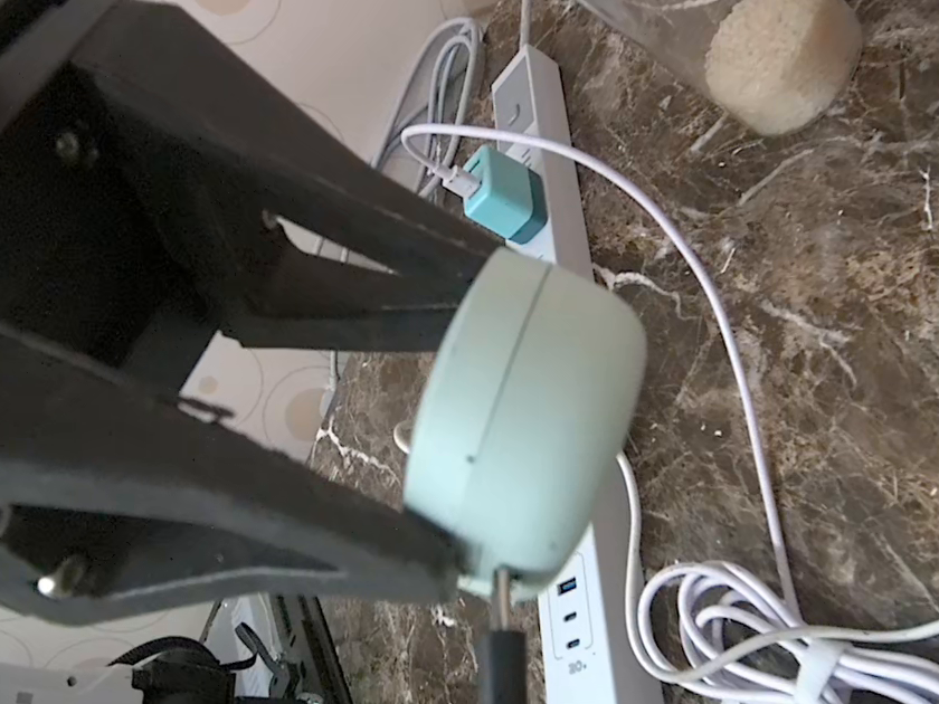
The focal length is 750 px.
The breadth of the green case is about 25 mm.
From the lens, the green case is about 93 mm away.
